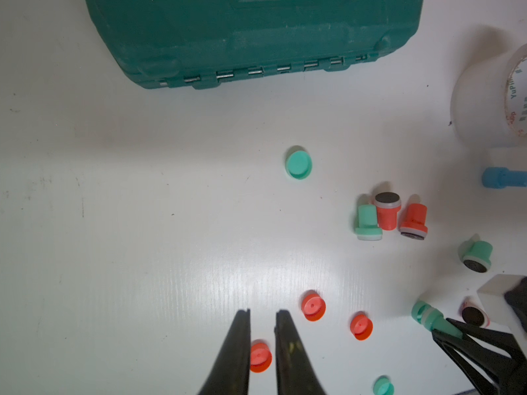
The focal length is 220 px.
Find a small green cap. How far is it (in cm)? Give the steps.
Position in the image: (298, 161)
Endpoints: (285, 164), (312, 164)
Apparent size = 312 - 285 = 27 px
Physical size ~ 2.7 cm
Depth = focal length * physical size / apparent size = 220 * 2.7 / 27 = 22.0 cm
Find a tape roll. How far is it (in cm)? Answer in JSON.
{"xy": [520, 99], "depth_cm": 26.4}
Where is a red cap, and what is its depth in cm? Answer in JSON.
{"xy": [261, 354], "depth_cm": 23.7}
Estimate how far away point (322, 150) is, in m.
0.229
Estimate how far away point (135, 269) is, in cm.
19.8
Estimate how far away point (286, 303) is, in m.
0.240
